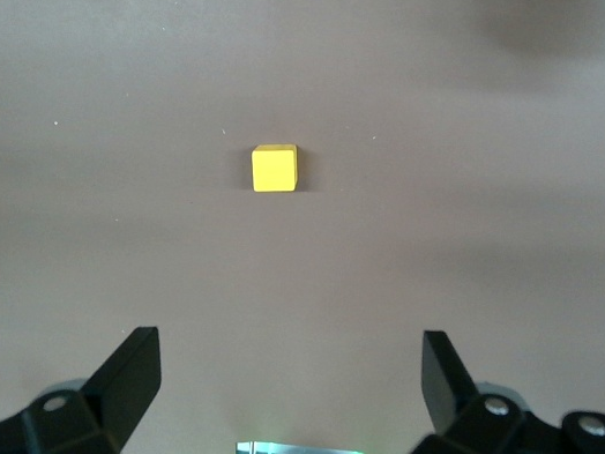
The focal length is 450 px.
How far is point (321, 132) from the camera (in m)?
0.569
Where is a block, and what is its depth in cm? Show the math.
Location: (274, 159)
Edges: (274, 144), (274, 191)
Apparent span = 191 - 144 = 47 px
Real span ≈ 5.5 cm
Distance from the camera = focal length * real span / apparent span = 450 * 5.5 / 47 = 52.7 cm
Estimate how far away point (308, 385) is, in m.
0.657
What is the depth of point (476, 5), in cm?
52.6
